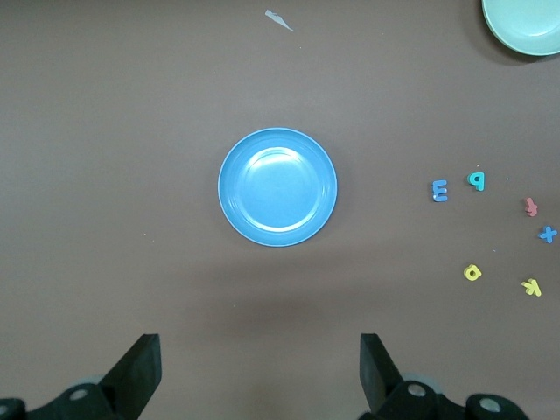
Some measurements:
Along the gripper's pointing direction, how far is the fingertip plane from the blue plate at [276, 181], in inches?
16.7 inches
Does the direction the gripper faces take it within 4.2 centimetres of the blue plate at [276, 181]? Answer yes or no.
no
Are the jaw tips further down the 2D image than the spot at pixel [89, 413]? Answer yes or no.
no
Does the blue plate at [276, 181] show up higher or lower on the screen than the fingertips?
higher
